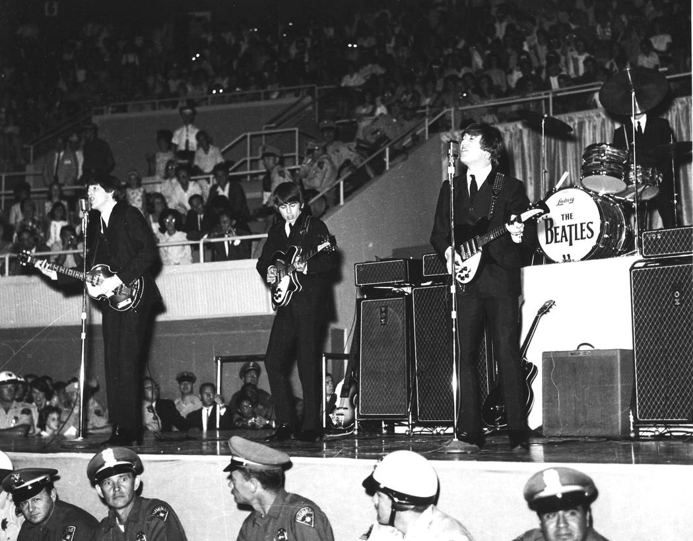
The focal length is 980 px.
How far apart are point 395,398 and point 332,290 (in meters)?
4.68

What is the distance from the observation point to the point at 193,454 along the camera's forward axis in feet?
18.5

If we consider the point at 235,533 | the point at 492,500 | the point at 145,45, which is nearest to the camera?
the point at 492,500

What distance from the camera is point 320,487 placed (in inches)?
198

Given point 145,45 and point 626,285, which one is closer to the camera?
point 626,285

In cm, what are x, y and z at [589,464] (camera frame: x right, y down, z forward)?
(104, 84, 421)

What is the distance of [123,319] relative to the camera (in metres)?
6.28

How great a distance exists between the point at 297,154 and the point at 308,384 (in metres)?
7.93

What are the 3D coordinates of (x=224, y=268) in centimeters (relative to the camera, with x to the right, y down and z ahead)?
(-150, -3, 1202)

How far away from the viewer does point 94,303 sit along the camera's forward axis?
12148mm

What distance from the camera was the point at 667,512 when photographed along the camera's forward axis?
3.96 metres

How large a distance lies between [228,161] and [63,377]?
3.77 m

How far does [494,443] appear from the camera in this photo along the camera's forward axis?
18.4ft

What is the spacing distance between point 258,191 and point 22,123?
6142 millimetres

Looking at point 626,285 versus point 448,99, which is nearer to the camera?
point 626,285

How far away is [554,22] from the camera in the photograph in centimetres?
1387

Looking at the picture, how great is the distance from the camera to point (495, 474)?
4453 millimetres

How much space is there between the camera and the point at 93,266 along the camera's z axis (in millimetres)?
6355

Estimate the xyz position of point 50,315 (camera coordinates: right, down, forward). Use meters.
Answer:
(-3.88, 0.58, 12.84)

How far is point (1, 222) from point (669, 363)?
36.2 ft

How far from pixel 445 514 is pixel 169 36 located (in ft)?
51.8

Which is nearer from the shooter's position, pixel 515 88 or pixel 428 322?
pixel 428 322

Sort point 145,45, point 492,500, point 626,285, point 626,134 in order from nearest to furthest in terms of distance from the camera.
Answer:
point 492,500 < point 626,285 < point 626,134 < point 145,45
